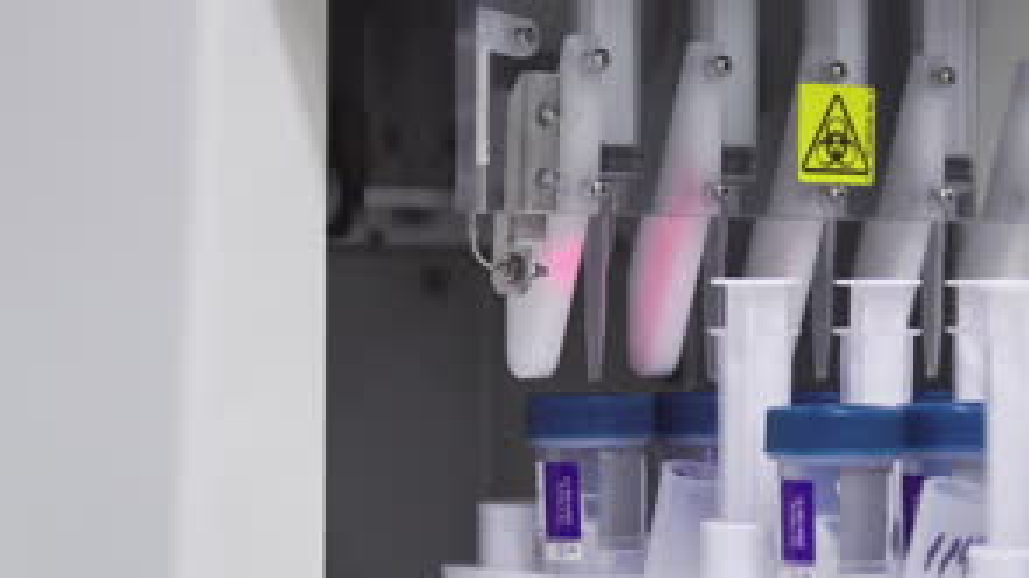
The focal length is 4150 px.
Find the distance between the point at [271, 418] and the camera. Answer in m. It's roughly 1.02 meters from the lens.
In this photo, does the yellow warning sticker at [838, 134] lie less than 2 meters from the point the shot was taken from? yes
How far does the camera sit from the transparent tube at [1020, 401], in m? It's about 0.95 meters away.
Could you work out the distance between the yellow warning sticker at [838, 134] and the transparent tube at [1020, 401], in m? My estimate is 0.19 meters.
